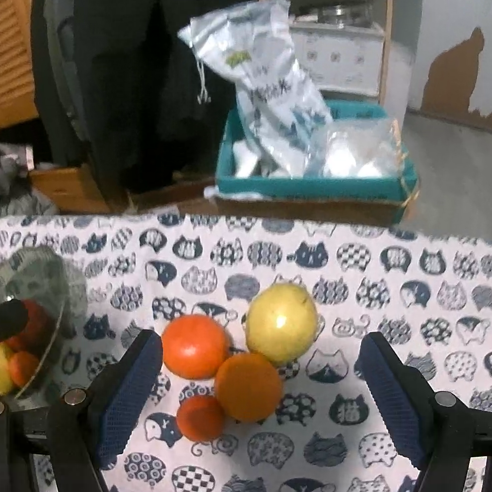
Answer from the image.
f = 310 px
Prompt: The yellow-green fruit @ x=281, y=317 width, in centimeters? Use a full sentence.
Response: The yellow-green fruit @ x=281, y=317 measures 6.4 centimeters across.

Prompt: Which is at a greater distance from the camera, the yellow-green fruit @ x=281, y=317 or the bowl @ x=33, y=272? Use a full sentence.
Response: Comparing the bowl @ x=33, y=272 and the yellow-green fruit @ x=281, y=317, the more distant object is the bowl.

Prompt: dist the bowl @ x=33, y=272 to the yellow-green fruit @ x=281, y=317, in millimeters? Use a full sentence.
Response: Measured in 3D, the distance from the bowl @ x=33, y=272 to the yellow-green fruit @ x=281, y=317 is 393 millimeters.

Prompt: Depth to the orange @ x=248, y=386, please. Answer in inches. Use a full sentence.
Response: Looking through the camera, the orange @ x=248, y=386 is about 9.3 inches away.

